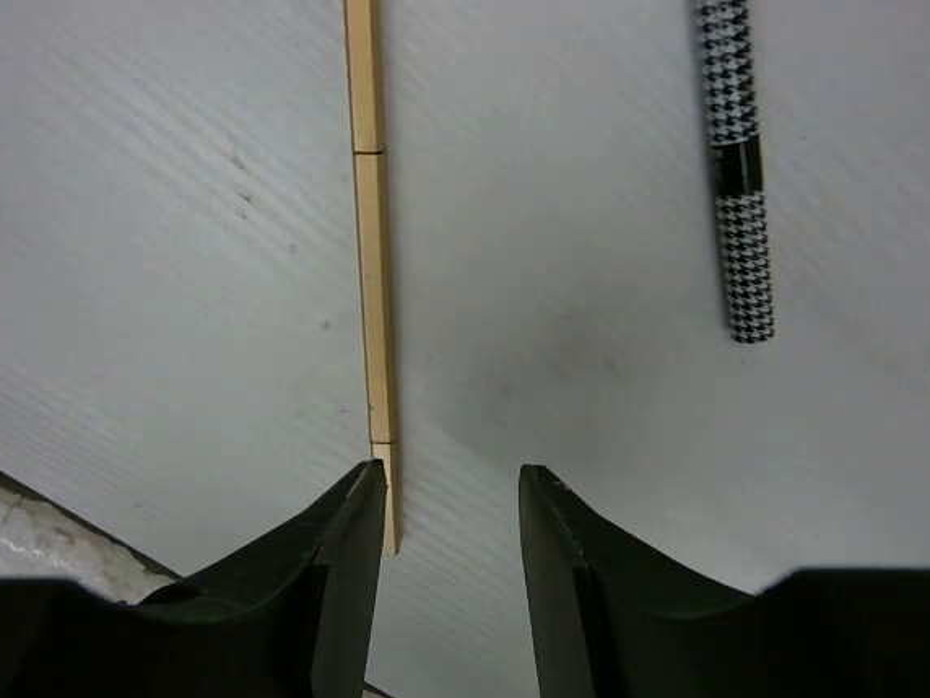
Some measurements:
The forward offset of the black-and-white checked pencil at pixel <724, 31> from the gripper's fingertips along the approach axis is 4.6 cm.
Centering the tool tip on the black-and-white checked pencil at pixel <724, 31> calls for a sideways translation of 5.1 cm right.
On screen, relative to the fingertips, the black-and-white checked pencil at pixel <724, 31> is higher.
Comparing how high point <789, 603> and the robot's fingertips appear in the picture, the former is lower.
